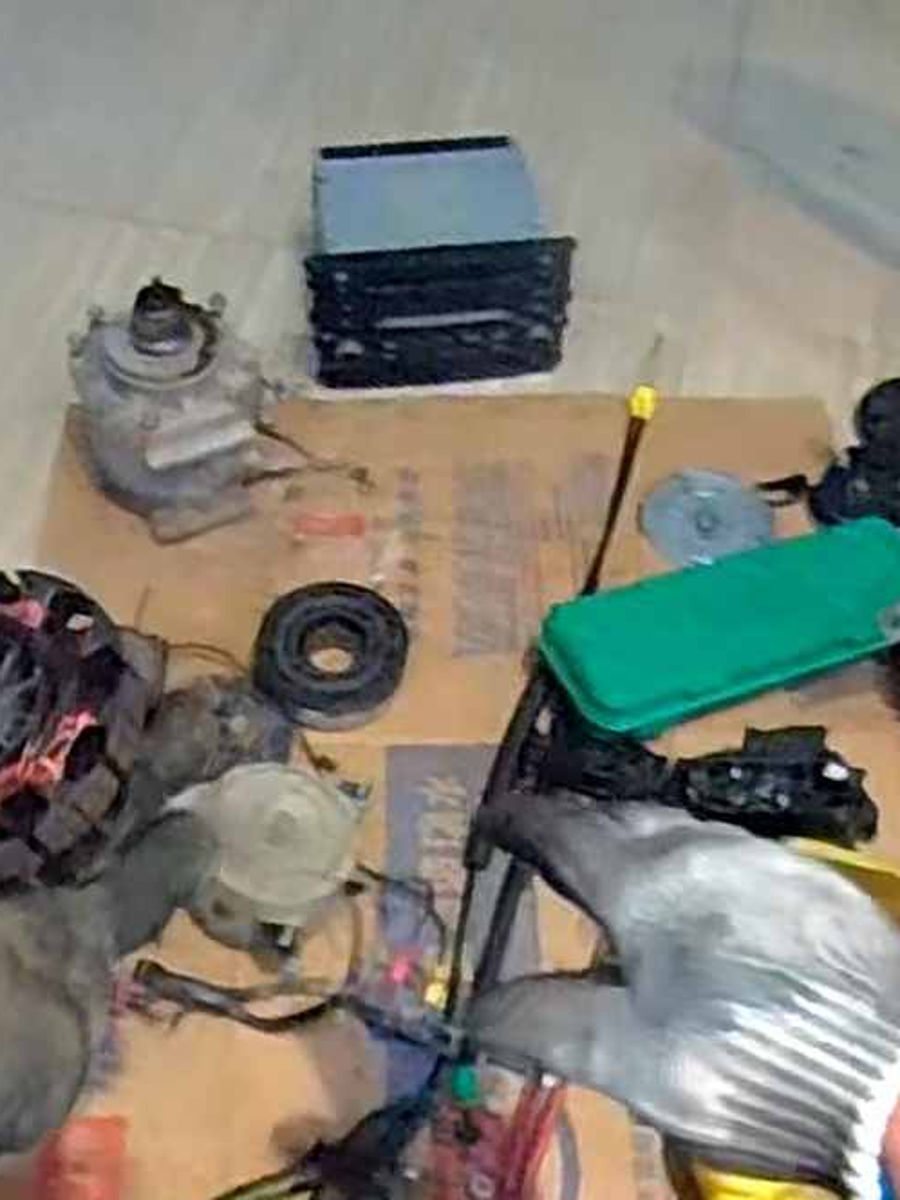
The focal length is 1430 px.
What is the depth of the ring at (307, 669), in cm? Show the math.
Edge pixels: (251, 656), (408, 656)
Actual span ≈ 10.9 cm
Span in pixels = 408 - 251 = 157 px
Distance = focal length * actual span / span in pixels = 1430 * 10.9 / 157 = 99.3 cm
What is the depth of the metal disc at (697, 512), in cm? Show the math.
Edge pixels: (638, 518), (774, 518)
Actual span ≈ 10.4 cm
Span in pixels = 774 - 638 = 136 px
Distance = focal length * actual span / span in pixels = 1430 * 10.4 / 136 = 109.4 cm
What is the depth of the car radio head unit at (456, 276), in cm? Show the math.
Edge pixels: (304, 261), (572, 261)
Actual span ≈ 22.6 cm
Span in pixels = 572 - 304 = 268 px
Distance = focal length * actual span / span in pixels = 1430 * 22.6 / 268 = 120.6 cm
